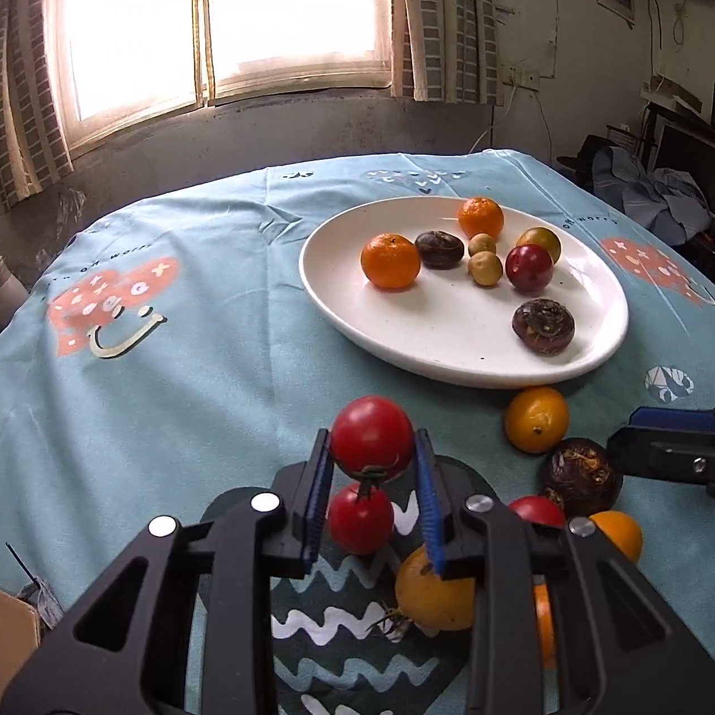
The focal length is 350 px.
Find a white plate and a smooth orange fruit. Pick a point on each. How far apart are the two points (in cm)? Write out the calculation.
White plate: at (447, 330), depth ≈ 22.4 cm
Smooth orange fruit: at (391, 258), depth ≈ 23.8 cm
Difference in the image plane ≈ 6.3 cm
Depth difference = 23.8 - 22.4 = 1.4 cm
Total distance = √(difference in the image plane² + depth difference²) = √(6.3² + 1.4²) = 6.5 cm
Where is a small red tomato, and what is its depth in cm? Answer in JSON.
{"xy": [527, 263], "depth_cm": 23.6}
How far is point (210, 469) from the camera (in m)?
0.156
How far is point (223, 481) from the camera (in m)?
0.152
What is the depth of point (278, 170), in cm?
51.7
